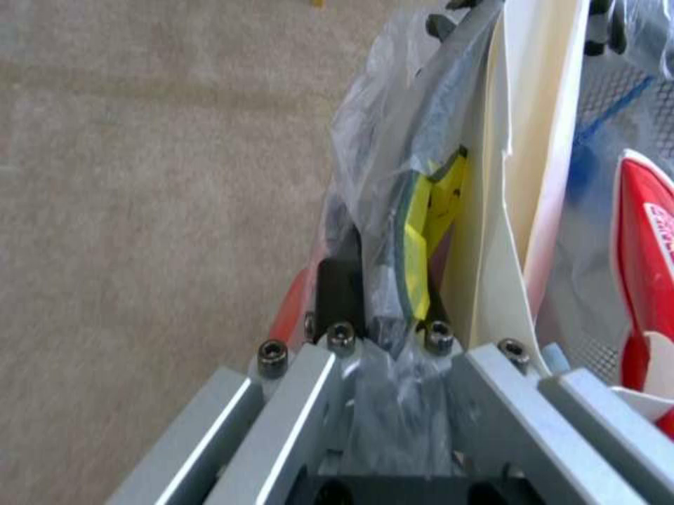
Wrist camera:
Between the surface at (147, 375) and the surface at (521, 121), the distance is 41.9 cm.
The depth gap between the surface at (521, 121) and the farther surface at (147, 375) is 26.6 cm.
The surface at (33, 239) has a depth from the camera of 41.9 cm.
